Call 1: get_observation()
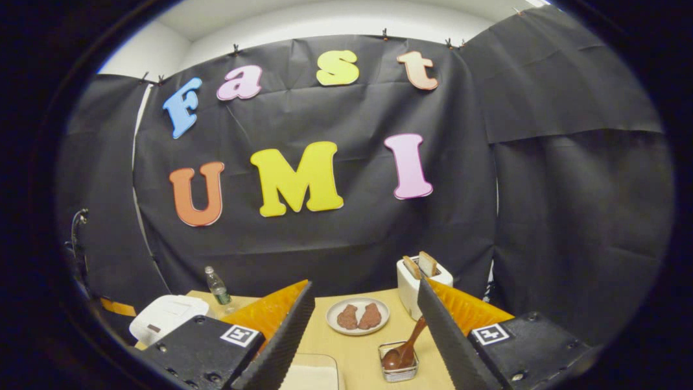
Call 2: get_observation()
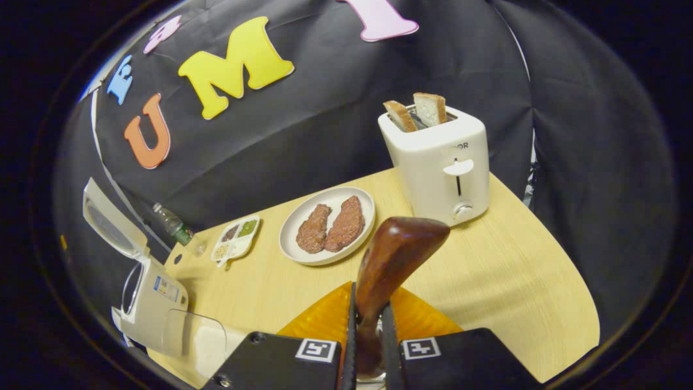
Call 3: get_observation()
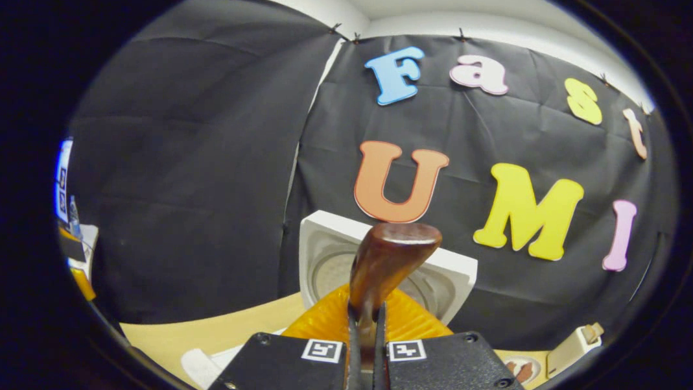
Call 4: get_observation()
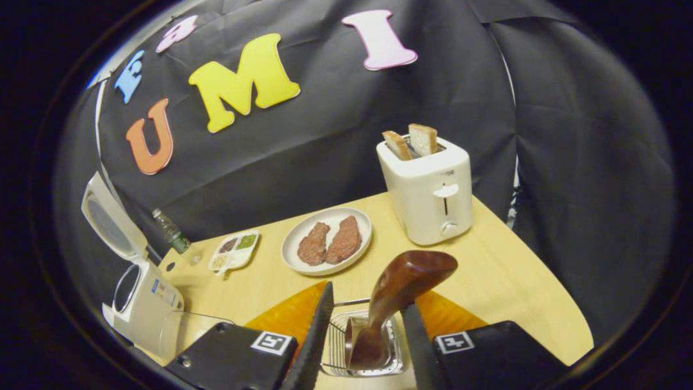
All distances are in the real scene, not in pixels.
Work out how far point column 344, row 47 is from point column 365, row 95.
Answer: about 20 centimetres
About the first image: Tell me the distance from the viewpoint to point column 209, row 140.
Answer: about 76 centimetres
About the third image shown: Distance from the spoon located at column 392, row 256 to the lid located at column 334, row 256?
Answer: about 20 centimetres
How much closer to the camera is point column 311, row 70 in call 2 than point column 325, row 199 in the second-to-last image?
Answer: 28 centimetres
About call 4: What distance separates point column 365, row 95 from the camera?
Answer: about 56 centimetres
